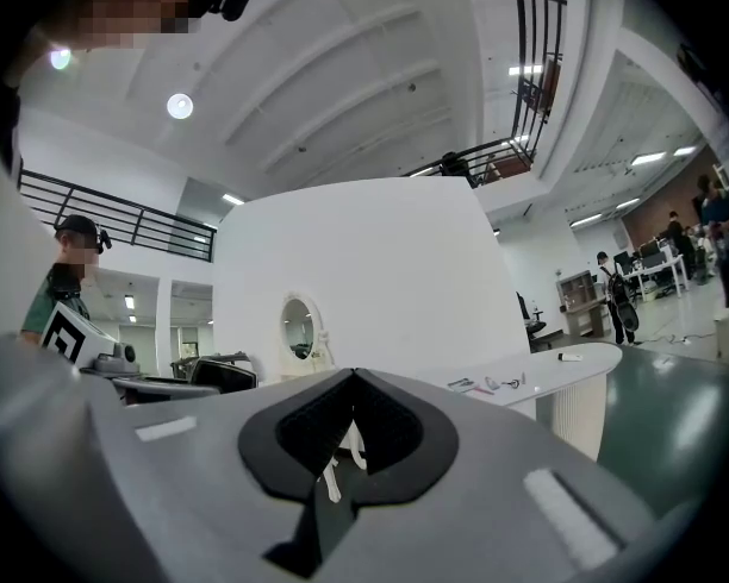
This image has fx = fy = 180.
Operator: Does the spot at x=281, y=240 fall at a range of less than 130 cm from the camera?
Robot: no
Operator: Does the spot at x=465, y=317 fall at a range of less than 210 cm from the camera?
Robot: yes
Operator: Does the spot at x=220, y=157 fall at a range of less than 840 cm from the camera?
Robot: yes
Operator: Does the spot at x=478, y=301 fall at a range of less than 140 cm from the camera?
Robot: yes
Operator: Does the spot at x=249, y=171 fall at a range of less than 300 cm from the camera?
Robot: no
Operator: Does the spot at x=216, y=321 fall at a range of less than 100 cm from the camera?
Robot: no
